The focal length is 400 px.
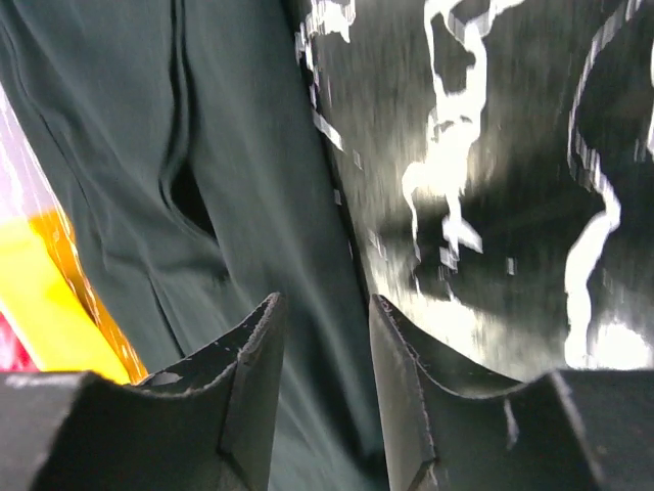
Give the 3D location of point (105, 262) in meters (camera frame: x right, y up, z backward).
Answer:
(-0.171, -0.009, -0.301)

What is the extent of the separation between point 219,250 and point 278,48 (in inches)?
4.41

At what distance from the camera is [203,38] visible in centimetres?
15.8

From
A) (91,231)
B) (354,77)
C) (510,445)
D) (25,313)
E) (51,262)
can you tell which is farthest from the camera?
(51,262)

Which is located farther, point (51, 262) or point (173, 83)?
point (51, 262)

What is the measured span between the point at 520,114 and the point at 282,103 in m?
0.08

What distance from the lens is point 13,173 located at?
0.41 metres

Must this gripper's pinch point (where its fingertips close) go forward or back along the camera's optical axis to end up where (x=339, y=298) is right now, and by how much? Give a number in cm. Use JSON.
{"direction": "forward", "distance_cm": 2.3}

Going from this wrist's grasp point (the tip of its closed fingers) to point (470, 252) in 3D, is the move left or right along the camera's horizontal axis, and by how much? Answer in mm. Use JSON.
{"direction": "right", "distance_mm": 48}

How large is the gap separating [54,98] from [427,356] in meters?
0.29

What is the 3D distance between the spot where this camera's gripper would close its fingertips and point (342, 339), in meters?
0.04

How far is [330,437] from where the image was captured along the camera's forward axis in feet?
0.64

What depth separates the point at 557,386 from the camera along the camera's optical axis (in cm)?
3.3

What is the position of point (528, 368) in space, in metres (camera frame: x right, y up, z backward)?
(0.067, -0.040, -0.135)

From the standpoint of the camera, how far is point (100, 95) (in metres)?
0.21

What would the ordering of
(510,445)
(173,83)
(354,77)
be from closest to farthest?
(510,445)
(354,77)
(173,83)

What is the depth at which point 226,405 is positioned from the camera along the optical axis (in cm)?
6.6

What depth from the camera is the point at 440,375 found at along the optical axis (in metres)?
0.07

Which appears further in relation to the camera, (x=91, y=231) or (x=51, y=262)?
(x=51, y=262)

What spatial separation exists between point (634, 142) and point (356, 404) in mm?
148

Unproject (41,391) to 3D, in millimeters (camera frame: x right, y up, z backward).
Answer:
(-25, -12, -33)

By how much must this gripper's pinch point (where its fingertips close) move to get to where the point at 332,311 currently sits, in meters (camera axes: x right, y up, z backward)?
(0.002, -0.007, -0.025)

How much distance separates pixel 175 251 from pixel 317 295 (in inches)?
4.34

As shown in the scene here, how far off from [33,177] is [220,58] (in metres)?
0.33

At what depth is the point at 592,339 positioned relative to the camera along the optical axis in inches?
4.68

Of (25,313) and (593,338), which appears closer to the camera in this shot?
(593,338)

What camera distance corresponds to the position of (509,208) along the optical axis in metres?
0.12
